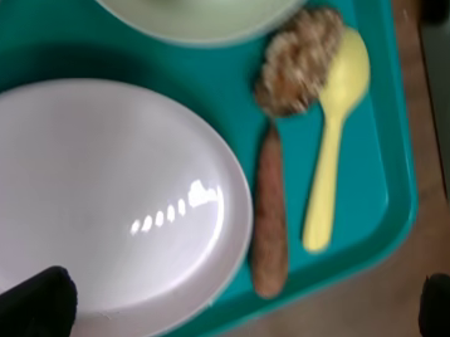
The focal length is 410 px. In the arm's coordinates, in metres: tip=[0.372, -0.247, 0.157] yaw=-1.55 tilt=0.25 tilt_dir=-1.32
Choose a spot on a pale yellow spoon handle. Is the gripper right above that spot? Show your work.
Pale yellow spoon handle: at (318, 224)
Spot straight below the gripper: (183, 107)
Error right in the picture ≈ 0.093 m
Error up in the picture ≈ -0.097 m
Picture right, in the arm's axes = (cos(yaw), sin(yaw)) = (cos(-1.55), sin(-1.55)) = (0.021, -1.000)
Picture up, in the arm's axes = (-sin(yaw), cos(yaw)) = (1.000, 0.021)
Move = error right × picture right + error up × picture up = 0.093 × (0.021, -1.000) + (-0.097) × (1.000, 0.021) = (-0.095, -0.095) m
New position = tip + move = (0.372, -0.247) + (-0.095, -0.095) = (0.277, -0.342) m
Distance to move = √((-0.095)² + (-0.095)²) = 0.134 m
Lined up (within 0.02 m)? 0.134 ≥ 0.02, so no
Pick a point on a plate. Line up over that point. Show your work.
Plate: at (81, 179)
Spot straight below the gripper: (183, 107)
Error right in the picture ≈ -0.060 m
Error up in the picture ≈ -0.045 m
Picture right, in the arm's axes = (cos(yaw), sin(yaw)) = (cos(-1.55), sin(-1.55)) = (0.021, -1.000)
Picture up, in the arm's axes = (-sin(yaw), cos(yaw)) = (1.000, 0.021)
Move = error right × picture right + error up × picture up = -0.060 × (0.021, -1.000) + (-0.045) × (1.000, 0.021) = (-0.046, 0.059) m
New position = tip + move = (0.372, -0.247) + (-0.046, 0.059) = (0.326, -0.188) m
Distance to move = √((-0.046)² + 0.059²) = 0.075 m
Lined up to begin with (within 0.02 m)? 0.075 ≥ 0.02, so no
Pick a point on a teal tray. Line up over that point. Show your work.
Teal tray: at (50, 37)
Spot straight below the gripper: (183, 107)
Error right in the picture ≈ -0.064 m
Error up in the picture ≈ 0.037 m
Picture right, in the arm's axes = (cos(yaw), sin(yaw)) = (cos(-1.55), sin(-1.55)) = (0.021, -1.000)
Picture up, in the arm's axes = (-sin(yaw), cos(yaw)) = (1.000, 0.021)
Move = error right × picture right + error up × picture up = -0.064 × (0.021, -1.000) + 0.037 × (1.000, 0.021) = (0.036, 0.065) m
New position = tip + move = (0.372, -0.247) + (0.036, 0.065) = (0.408, -0.182) m
Distance to move = √(0.036² + 0.065²) = 0.074 m
Lined up to begin with (within 0.02 m)? 0.074 ≥ 0.02, so no
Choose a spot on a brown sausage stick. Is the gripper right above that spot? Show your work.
Brown sausage stick: at (268, 248)
Spot straight below the gripper: (183, 107)
Error right in the picture ≈ 0.051 m
Error up in the picture ≈ -0.099 m
Picture right, in the arm's axes = (cos(yaw), sin(yaw)) = (cos(-1.55), sin(-1.55)) = (0.021, -1.000)
Picture up, in the arm's axes = (-sin(yaw), cos(yaw)) = (1.000, 0.021)
Move = error right × picture right + error up × picture up = 0.051 × (0.021, -1.000) + (-0.099) × (1.000, 0.021) = (-0.098, -0.053) m
New position = tip + move = (0.372, -0.247) + (-0.098, -0.053) = (0.274, -0.300) m
Distance to move = √((-0.098)² + (-0.053)²) = 0.111 m
Lined up (within 0.02 m)? 0.111 ≥ 0.02, so no
